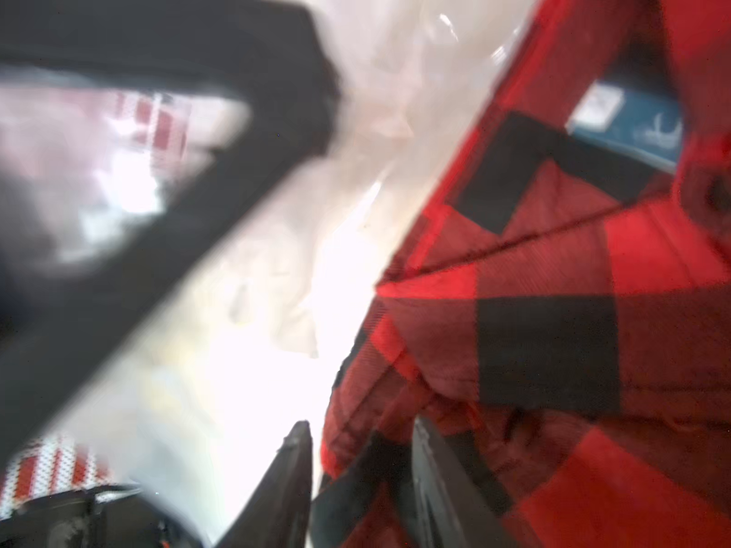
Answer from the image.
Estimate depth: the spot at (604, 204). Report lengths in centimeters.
approximately 10.3cm
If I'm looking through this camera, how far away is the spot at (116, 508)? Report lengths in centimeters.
approximately 32.9cm
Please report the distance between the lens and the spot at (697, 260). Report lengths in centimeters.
approximately 9.0cm
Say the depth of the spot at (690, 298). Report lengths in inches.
approximately 3.6in
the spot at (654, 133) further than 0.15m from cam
no
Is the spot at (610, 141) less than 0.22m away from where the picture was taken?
yes
